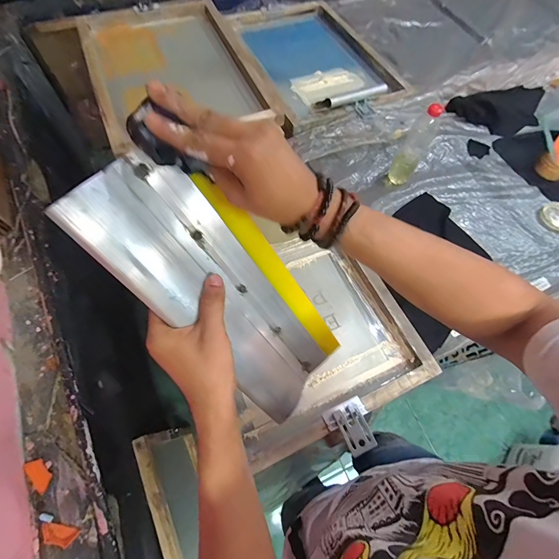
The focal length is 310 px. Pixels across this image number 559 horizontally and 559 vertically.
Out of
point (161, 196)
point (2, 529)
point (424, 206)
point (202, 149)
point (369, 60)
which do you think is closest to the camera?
point (202, 149)

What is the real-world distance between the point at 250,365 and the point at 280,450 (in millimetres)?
296

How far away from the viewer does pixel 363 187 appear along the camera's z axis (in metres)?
0.92

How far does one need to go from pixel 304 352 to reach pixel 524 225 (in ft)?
2.82

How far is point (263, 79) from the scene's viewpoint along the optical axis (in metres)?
0.98

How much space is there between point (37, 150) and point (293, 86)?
3.128ft

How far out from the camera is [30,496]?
0.65 meters

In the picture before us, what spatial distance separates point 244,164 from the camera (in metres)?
0.26

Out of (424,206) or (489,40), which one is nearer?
(424,206)

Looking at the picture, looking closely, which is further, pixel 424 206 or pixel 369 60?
pixel 369 60

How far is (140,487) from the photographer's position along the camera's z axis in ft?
2.97

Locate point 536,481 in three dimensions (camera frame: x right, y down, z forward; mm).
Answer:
(208, 164, 252)

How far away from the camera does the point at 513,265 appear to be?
83.3 centimetres

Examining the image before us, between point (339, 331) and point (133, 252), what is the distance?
532 mm

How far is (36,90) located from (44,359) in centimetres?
133.3

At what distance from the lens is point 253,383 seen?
1.227ft

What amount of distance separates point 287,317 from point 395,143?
81.7 cm

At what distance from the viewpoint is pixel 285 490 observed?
2.301 feet

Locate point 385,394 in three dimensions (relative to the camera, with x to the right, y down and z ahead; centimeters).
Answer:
(21.1, 22.8, 61.6)

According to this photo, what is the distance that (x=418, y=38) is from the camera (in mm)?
1431

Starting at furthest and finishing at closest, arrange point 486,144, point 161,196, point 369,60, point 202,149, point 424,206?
point 369,60 → point 486,144 → point 424,206 → point 161,196 → point 202,149

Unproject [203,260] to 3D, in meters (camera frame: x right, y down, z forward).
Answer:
(-0.080, -0.020, 0.327)

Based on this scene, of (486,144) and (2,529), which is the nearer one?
(2,529)
